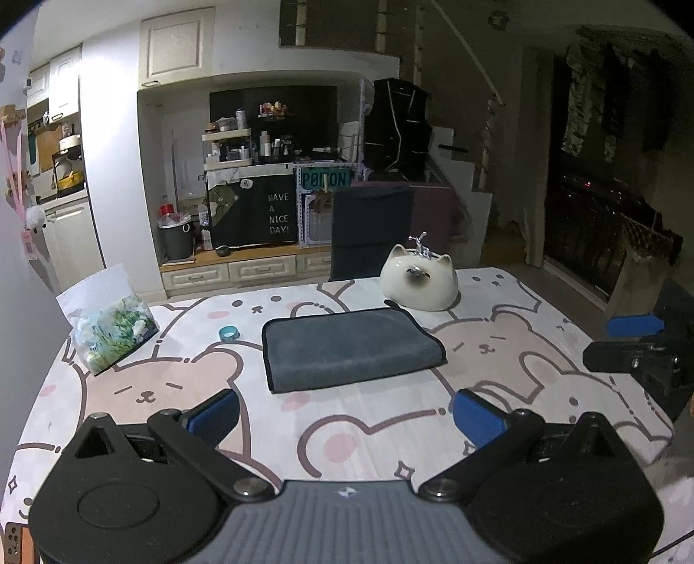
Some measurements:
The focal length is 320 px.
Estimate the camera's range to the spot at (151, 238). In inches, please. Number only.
73.9
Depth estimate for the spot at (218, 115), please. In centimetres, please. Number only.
189.9
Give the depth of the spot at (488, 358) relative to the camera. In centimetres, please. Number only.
56.9
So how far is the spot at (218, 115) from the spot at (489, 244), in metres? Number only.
2.523
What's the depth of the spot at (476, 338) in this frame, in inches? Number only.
24.3
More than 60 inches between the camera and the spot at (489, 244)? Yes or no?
yes
